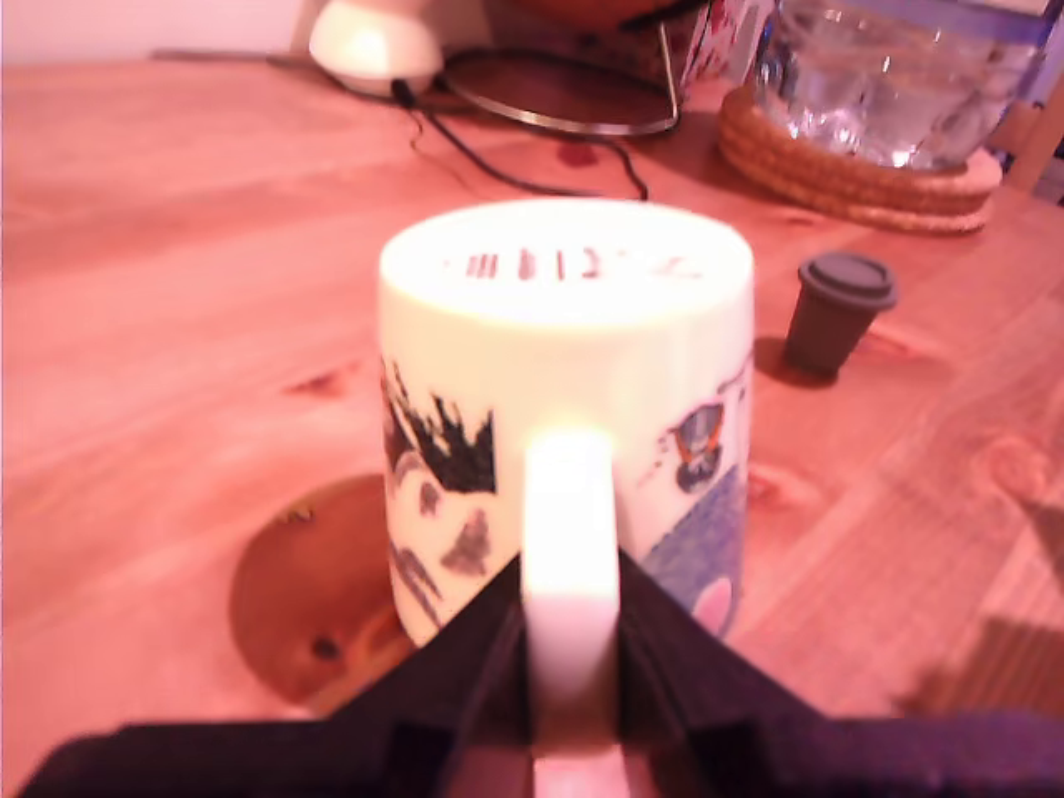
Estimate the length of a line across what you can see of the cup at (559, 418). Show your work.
True size ≈ 6.5 cm
Edges: (384, 425), (748, 411)
Size in pixels = √((748 - 384)² + (425 - 411)²) = 364 px
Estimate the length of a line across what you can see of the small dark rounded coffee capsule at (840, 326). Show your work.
True size ≈ 4.6 cm
Edges: (832, 375), (852, 255)
Size in pixels = √((852 - 832)² + (375 - 255)²) = 122 px
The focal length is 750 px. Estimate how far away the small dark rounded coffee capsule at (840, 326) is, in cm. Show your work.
Distance = focal length · true size / size in pixels = 750 · 4.6 / 122 = 28.3 cm
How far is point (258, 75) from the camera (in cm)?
44.9
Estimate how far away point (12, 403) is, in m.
0.199
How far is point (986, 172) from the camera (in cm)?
47.1
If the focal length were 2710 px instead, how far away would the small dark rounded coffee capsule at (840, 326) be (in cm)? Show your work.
Distance = focal length · true size / size in pixels = 2710 · 4.6 / 122 = 102.2 cm
